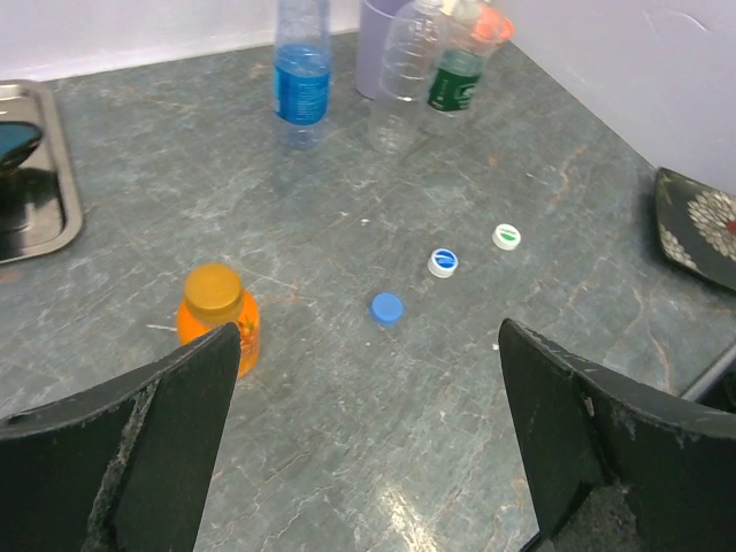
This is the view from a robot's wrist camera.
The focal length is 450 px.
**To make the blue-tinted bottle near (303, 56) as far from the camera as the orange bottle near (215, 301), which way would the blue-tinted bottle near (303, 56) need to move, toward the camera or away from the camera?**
Toward the camera

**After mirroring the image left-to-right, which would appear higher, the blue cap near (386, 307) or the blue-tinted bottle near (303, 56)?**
The blue-tinted bottle

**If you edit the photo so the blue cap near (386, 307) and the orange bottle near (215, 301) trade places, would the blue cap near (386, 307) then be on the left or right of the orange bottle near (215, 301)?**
Left

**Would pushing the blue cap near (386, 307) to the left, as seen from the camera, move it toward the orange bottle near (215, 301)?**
Yes

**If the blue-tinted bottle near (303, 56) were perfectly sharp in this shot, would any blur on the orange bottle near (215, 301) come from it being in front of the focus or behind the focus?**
In front of the focus

